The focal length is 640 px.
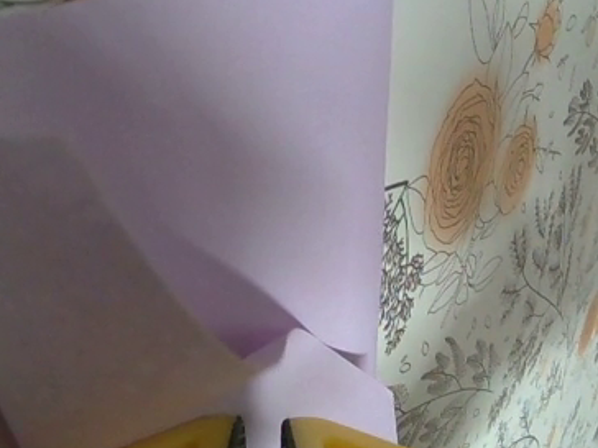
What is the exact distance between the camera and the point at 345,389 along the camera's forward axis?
0.121 meters

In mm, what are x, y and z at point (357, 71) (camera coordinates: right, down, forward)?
(9, -23, 99)

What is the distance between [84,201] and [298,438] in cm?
4.1

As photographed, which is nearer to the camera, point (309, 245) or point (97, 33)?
point (97, 33)

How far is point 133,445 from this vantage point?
7.9 cm

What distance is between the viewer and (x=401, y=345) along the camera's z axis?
0.151 m

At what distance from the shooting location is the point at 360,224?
0.360 feet

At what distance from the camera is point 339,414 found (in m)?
0.120

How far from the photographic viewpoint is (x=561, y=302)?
291mm

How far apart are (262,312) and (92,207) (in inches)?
1.41

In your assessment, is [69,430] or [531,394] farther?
[531,394]

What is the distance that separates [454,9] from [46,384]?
103 mm

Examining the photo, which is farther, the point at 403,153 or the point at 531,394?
the point at 531,394

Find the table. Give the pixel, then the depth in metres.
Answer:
[574, 63], 0.210 metres

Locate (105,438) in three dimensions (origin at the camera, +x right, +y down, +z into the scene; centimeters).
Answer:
(-2.3, 2.6, 7.6)

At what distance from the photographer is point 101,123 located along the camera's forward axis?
0.214 feet

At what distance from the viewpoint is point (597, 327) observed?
40.0cm

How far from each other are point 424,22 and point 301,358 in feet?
0.214
